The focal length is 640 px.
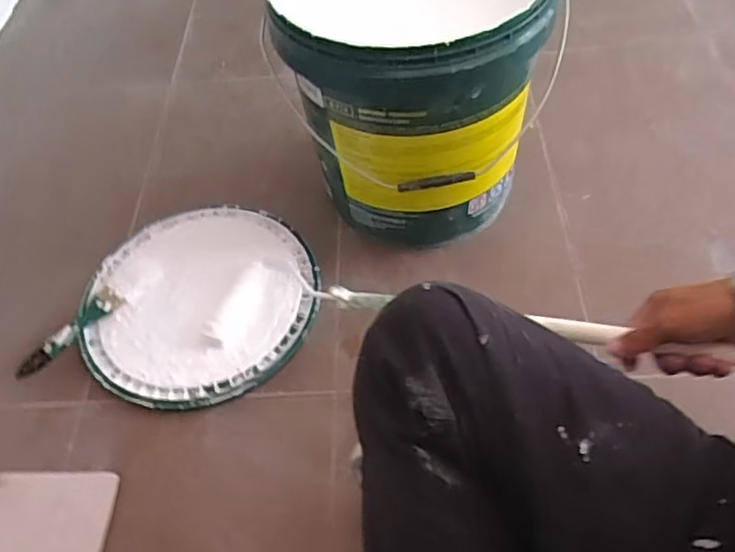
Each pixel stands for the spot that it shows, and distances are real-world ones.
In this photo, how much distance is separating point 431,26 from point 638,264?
0.449 metres

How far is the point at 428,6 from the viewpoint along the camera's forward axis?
897 mm

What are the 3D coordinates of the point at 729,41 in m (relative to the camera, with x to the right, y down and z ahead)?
(0.649, -0.421, 1.157)

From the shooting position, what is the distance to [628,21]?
119.7 centimetres

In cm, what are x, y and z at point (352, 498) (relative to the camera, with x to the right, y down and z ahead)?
(-1.6, 23.8, 69.1)

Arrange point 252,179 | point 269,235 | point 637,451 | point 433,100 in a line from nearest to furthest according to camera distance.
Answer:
point 637,451 → point 433,100 → point 269,235 → point 252,179

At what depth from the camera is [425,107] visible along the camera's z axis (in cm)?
66.6

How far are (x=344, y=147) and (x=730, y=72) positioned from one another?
764 mm

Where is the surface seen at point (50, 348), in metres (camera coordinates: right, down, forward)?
(-0.398, 0.091, 0.809)

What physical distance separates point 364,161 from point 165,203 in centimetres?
47.7

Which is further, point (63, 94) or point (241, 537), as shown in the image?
point (63, 94)

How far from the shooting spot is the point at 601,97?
103.9cm

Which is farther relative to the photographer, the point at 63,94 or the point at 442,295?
the point at 63,94

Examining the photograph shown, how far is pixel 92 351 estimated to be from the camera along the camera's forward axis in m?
0.821

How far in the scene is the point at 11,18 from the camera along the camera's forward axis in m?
1.396

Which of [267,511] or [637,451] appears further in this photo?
[267,511]

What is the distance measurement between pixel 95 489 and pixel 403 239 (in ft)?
1.568

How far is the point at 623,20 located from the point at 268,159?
71.2 cm

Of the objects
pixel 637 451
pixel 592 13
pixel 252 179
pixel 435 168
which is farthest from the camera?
pixel 592 13

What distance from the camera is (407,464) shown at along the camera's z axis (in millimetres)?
490

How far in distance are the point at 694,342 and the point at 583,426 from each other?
17.4 cm

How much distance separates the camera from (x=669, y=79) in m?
1.085

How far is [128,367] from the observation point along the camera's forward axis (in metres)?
0.799
